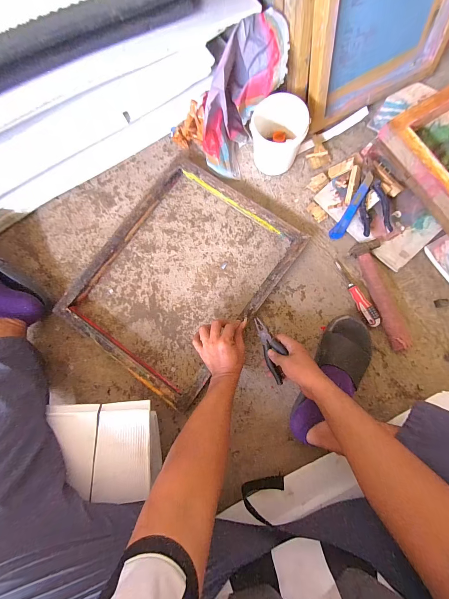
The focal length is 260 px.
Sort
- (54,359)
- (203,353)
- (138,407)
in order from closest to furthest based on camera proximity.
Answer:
(138,407)
(203,353)
(54,359)

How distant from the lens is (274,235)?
2.139ft

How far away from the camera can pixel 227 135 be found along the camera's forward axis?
640 mm

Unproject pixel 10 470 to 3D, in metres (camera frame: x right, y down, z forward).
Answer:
(-0.340, 0.271, 0.410)

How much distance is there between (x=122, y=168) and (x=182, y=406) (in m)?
0.622

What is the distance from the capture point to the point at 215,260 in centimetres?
65.3

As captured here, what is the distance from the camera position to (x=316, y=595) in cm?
28.7

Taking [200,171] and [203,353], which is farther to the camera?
[200,171]

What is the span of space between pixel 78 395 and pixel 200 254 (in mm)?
452

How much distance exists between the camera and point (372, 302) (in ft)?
1.989

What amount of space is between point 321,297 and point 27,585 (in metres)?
0.694

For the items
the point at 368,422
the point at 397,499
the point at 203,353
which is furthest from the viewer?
the point at 203,353

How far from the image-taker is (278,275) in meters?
0.602

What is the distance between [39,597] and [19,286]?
0.551 metres

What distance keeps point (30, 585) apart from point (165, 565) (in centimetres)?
26.1

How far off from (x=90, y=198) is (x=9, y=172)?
0.555 feet

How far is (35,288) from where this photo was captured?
62.1cm

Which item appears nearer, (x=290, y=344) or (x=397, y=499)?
(x=397, y=499)

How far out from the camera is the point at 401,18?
0.558 m

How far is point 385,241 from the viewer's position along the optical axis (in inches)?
24.84

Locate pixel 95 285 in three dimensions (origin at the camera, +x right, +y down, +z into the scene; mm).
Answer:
(-320, -34, 641)

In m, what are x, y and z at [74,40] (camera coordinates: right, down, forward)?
(-0.259, -0.447, 0.445)
